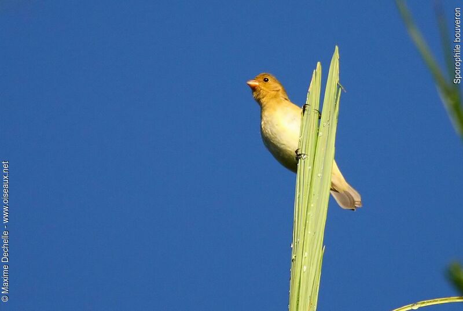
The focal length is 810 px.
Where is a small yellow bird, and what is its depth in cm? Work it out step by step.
Position in the image: (288, 134)
Edges: (250, 80), (352, 209)
Apparent span = sqrt((352 - 250)**2 + (209 - 80)**2) = 164 px
Actual span ~ 9.6 cm
Distance from the camera = focal length * actual span / apparent span = 810 * 9.6 / 164 = 47.4 cm
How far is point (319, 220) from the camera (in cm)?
22.4
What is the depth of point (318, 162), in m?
0.230
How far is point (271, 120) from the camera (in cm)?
47.1
